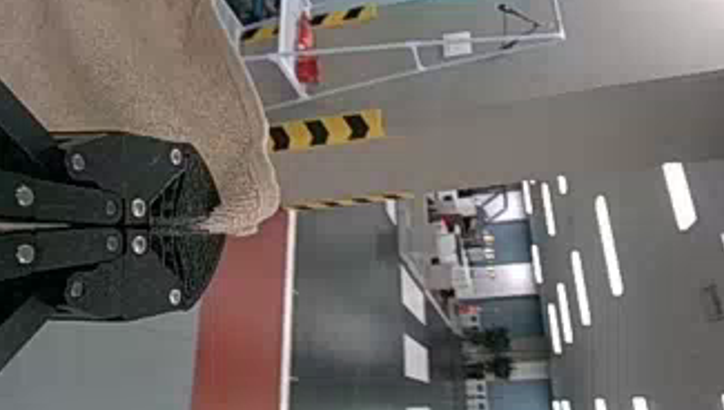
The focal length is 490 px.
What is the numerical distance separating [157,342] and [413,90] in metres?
1.455

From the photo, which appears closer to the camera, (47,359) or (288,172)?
(47,359)

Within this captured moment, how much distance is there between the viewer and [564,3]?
2.105 metres

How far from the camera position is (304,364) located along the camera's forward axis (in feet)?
10.040

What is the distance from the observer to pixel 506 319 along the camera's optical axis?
14043mm

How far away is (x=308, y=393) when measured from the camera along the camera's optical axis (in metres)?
3.060

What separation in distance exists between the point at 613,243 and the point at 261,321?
15.459 ft

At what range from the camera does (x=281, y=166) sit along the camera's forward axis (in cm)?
249.3

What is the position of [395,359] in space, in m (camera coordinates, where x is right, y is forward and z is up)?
(0.403, 5.691, -1.849)

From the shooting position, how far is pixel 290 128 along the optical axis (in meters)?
2.268

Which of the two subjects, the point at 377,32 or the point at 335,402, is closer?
the point at 377,32

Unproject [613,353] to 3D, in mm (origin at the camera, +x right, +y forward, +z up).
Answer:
(3295, 6073, -1939)

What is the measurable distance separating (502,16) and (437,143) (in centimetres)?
63.7

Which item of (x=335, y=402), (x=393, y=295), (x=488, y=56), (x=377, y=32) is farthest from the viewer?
(x=393, y=295)

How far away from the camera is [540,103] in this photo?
2.009 metres

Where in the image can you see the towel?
[141, 59]

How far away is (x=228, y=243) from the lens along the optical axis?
2340 mm

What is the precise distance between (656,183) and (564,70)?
2.780 meters
